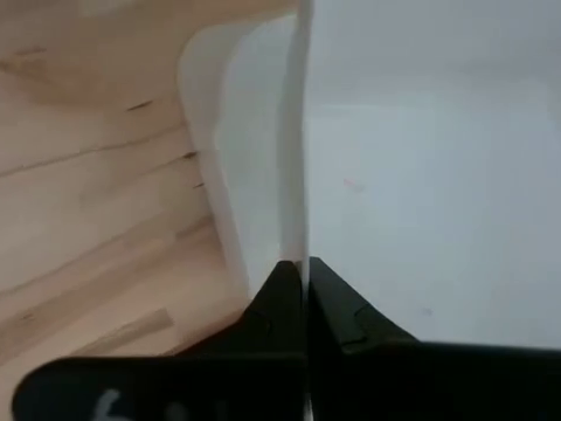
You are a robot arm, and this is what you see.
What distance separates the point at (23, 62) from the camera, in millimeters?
Approximately 159 mm.
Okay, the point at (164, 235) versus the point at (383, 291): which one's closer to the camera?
the point at (164, 235)
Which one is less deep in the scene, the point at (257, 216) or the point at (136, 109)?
The point at (136, 109) is closest.
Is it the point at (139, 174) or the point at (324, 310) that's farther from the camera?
My answer is the point at (139, 174).
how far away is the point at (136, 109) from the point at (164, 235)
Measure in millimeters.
~83 mm
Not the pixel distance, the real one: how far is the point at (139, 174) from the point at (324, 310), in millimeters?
Estimated: 169 mm.
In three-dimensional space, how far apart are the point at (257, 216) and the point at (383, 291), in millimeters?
roughly 119 mm
